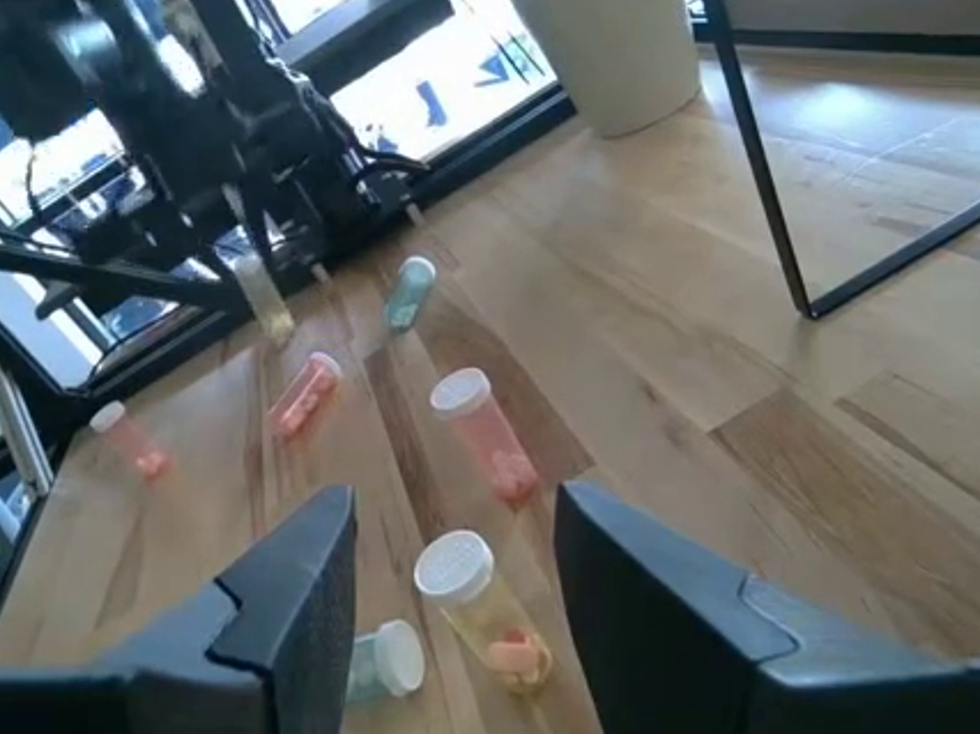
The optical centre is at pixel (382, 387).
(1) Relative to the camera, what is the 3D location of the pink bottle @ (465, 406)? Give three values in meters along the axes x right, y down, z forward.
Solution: 0.029, 0.009, 0.322
